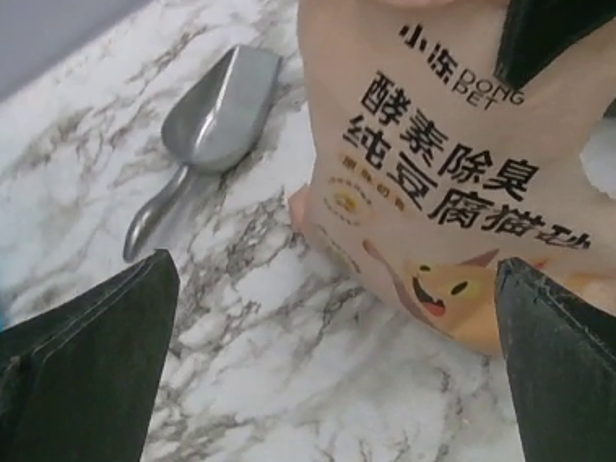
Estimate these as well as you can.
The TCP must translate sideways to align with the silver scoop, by 123 mm left.
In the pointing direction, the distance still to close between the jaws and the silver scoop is 326 mm.
